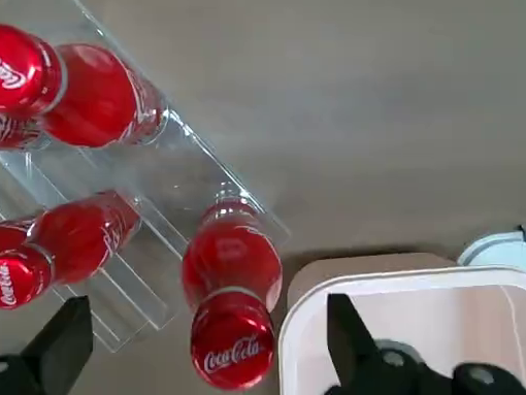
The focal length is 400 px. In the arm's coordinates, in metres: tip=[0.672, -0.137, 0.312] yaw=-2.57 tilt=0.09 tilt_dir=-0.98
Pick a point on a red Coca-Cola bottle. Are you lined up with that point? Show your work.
Red Coca-Cola bottle: at (75, 235)
Where the gripper would land: (212, 297)
Error right in the image ≈ -0.090 m
Error up in the image ≈ 0.006 m
Image right, in the arm's axes = (cos(yaw), sin(yaw)) = (cos(-2.57), sin(-2.57)) = (-0.841, -0.541)
Image up, in the arm's axes = (-sin(yaw), cos(yaw)) = (0.541, -0.841)
Move = error right * image right + error up * image up = -0.090 * (-0.841, -0.541) + 0.006 * (0.541, -0.841) = (0.079, 0.044) m
Target = tip + move = (0.672, -0.137) + (0.079, 0.044) = (0.751, -0.093) m
Length of the move = sqrt(0.079^2 + 0.044^2) = 0.090 m
Lined up (within 0.02 m)? 0.090 >= 0.02, so no
